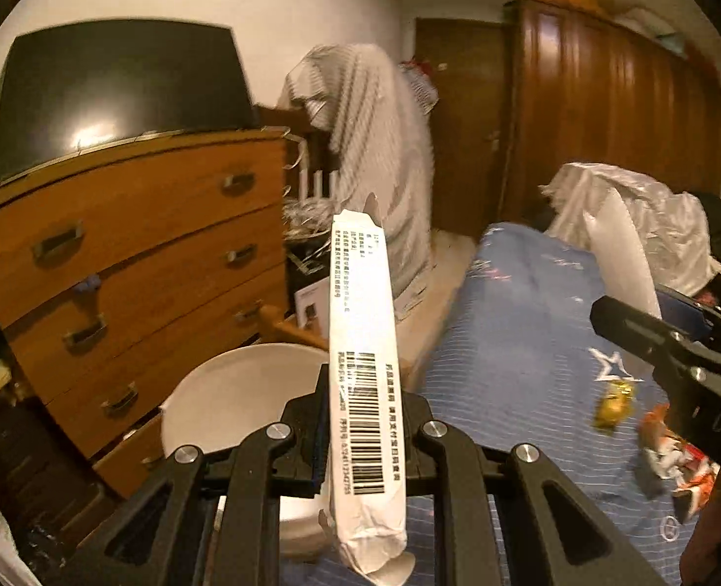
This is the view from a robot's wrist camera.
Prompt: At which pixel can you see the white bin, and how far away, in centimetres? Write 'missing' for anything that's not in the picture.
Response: 237,398, 36 cm

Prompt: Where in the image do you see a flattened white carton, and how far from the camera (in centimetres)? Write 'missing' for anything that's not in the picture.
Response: 362,369, 7 cm

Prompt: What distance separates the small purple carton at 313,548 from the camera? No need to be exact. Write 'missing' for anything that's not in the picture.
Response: missing

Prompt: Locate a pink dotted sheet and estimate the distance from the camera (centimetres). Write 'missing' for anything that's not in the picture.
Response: missing

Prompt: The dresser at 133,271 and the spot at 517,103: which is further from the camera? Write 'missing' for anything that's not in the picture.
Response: The spot at 517,103

